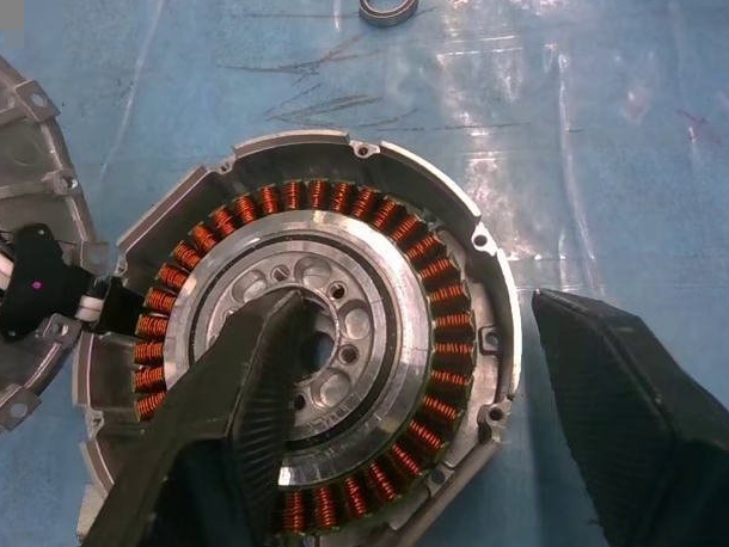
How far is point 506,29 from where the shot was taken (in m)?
0.145

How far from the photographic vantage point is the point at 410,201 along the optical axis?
0.408ft

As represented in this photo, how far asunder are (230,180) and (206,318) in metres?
0.036

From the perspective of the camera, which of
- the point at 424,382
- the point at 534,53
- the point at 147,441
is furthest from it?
the point at 534,53

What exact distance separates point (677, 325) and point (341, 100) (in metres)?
0.111

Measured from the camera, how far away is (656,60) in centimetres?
13.5

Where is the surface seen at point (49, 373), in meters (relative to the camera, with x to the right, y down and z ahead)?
(-0.065, 0.021, 0.097)

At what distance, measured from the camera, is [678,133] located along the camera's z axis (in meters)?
0.128

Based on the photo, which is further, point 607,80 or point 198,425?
point 607,80

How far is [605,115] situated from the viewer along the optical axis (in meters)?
0.132

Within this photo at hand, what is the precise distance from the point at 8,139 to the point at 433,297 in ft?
0.304

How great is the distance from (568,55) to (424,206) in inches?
2.65

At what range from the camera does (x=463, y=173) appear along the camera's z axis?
132mm

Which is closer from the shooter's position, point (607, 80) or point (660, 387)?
point (660, 387)

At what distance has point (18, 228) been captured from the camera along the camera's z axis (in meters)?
0.095

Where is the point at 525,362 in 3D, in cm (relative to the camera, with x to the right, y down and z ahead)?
(3.8, 2.1, 11.1)

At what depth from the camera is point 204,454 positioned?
0.061 m

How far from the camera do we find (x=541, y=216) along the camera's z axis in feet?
0.407

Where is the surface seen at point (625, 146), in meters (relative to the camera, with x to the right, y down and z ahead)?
(0.072, -0.035, 0.128)

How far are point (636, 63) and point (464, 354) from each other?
104 mm

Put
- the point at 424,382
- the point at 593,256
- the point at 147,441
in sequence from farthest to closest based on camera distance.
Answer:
the point at 593,256 > the point at 424,382 > the point at 147,441

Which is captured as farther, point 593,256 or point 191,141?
point 191,141

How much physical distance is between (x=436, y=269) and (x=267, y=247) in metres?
0.040
